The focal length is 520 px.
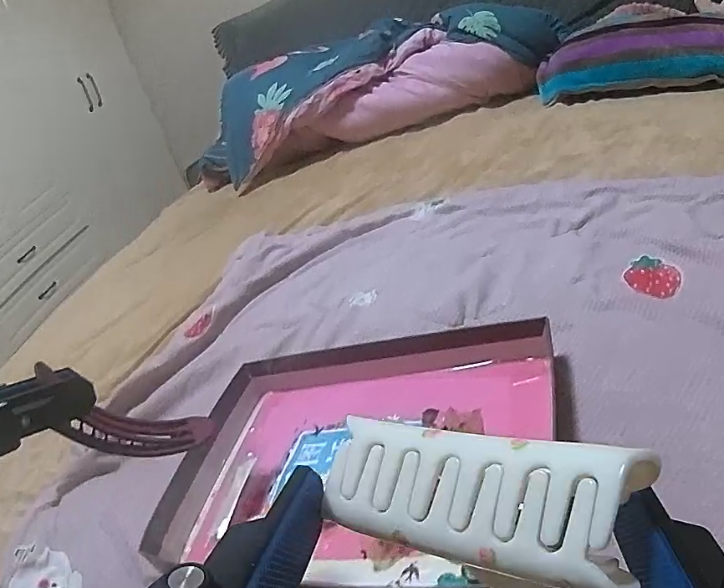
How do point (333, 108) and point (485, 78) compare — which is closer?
point (485, 78)

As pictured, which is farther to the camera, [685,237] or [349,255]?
[349,255]

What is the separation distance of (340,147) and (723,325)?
125.0cm

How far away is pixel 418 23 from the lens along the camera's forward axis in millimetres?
1380

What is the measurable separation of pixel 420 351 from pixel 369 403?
0.06m

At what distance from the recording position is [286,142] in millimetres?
1405

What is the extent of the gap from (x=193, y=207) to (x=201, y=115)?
1400mm

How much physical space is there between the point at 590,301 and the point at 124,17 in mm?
3151

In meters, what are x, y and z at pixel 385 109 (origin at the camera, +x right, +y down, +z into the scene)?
(0.047, -0.487, 1.296)

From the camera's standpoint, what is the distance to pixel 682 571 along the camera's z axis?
0.200 ft

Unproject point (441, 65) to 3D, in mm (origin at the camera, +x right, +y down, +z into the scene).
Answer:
(185, -605, 1252)

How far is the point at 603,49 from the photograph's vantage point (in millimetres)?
990

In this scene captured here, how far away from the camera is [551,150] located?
82.4 cm

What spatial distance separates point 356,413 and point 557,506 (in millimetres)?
363

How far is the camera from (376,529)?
0.10 metres

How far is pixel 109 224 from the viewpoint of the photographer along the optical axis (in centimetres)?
250.9

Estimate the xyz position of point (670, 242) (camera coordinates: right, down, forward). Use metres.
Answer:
(0.309, -0.060, 0.452)

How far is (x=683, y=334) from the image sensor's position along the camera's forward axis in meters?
0.34

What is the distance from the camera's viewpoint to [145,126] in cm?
276.7

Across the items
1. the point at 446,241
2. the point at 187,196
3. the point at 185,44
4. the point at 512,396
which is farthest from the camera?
the point at 185,44

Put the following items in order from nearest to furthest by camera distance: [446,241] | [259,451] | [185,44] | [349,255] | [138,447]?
1. [138,447]
2. [259,451]
3. [446,241]
4. [349,255]
5. [185,44]

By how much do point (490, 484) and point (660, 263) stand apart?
436 mm

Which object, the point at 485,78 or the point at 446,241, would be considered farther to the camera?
the point at 485,78
